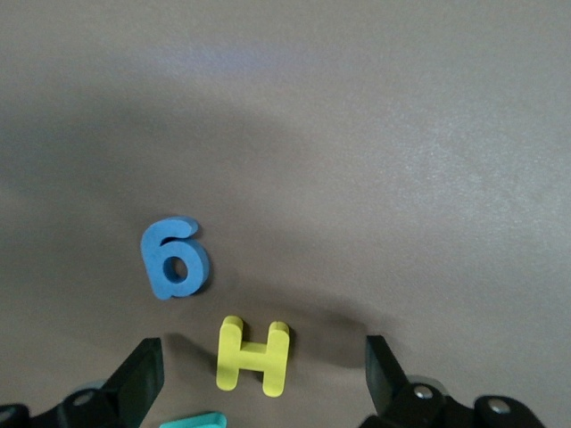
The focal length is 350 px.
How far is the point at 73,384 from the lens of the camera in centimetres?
16.1

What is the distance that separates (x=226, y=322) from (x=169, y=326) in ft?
0.091

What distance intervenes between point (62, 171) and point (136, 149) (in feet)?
0.109

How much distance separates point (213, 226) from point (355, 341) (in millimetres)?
80

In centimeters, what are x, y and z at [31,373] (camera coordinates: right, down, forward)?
(-11.9, 7.4, 16.0)

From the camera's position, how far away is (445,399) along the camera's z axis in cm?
10.2

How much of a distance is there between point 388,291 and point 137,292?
0.356ft

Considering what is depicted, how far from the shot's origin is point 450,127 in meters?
0.135

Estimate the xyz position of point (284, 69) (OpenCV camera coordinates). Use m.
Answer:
(-0.001, -0.057, 0.133)

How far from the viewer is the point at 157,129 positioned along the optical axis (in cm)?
13.8

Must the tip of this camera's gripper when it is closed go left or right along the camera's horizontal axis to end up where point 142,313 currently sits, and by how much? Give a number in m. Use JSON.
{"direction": "left", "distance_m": 0.054}

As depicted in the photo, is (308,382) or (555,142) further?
(308,382)

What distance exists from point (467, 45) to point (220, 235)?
0.121 metres

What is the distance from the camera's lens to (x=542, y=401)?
0.153 metres

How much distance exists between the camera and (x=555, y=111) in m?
0.132

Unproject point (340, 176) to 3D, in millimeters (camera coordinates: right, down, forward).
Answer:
(21, -16, 139)

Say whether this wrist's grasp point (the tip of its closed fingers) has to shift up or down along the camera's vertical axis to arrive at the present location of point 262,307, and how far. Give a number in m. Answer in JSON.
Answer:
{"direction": "up", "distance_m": 0.020}

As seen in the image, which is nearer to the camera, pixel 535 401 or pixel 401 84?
pixel 401 84

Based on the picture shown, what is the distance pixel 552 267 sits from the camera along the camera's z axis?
142mm

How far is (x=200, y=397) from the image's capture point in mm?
159

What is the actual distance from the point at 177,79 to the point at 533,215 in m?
0.153

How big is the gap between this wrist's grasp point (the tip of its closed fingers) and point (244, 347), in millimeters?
18

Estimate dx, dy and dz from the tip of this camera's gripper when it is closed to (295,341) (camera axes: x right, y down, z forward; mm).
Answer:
(14, -4, -12)

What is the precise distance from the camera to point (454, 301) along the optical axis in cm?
14.7
